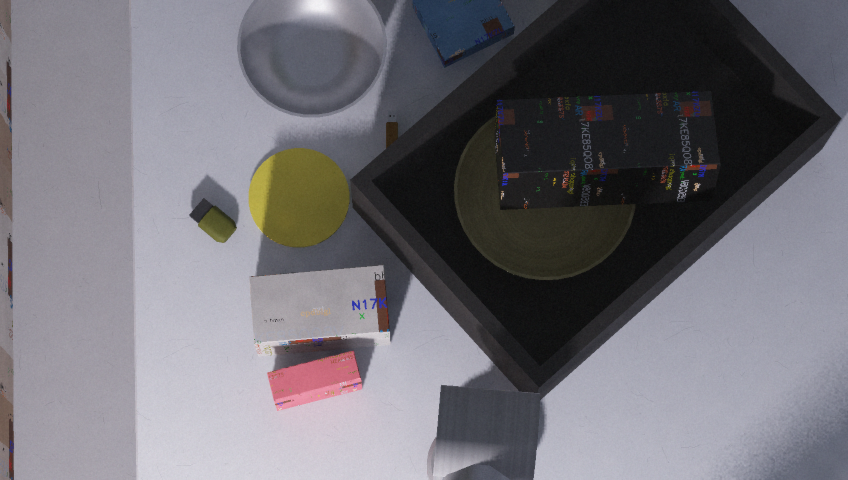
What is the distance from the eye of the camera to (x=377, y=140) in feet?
8.583

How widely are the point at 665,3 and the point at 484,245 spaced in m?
0.308

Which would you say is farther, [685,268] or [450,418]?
[685,268]

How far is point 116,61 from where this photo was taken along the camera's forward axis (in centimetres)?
341.2

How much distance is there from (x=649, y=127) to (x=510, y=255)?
7.66 inches

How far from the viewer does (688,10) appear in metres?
2.600

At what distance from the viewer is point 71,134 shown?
3393 millimetres

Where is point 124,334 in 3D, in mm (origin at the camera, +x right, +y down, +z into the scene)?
(-372, 117, 3341)

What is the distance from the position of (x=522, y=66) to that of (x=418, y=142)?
145 millimetres

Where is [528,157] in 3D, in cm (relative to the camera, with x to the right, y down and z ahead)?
(9.6, -7.6, 246.9)

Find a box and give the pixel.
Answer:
[315,380]

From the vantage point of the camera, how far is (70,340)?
3339 mm

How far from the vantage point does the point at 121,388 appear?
3327mm

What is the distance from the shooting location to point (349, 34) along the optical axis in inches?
103.56

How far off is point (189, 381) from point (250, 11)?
36.1 cm

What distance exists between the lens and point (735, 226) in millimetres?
2600

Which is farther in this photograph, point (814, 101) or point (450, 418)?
point (814, 101)
